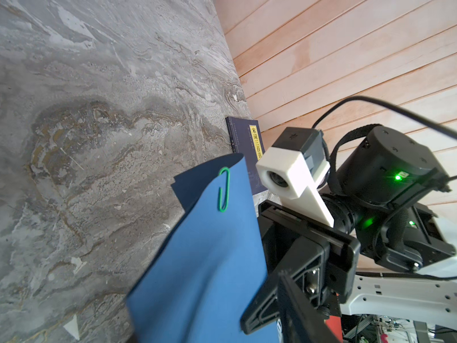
Prompt: Towing the gold label near (256, 141) and the green paperclip near (224, 190) away from the lens together, is the green paperclip near (224, 190) the trailing one? Format: JSON
Response: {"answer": "yes"}

Prompt: If this photo were converted to a disparity image with closer points shown lighter, which would be darker, the gold label near (256, 141) or the green paperclip near (224, 190)? Format: JSON
Response: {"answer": "the gold label"}

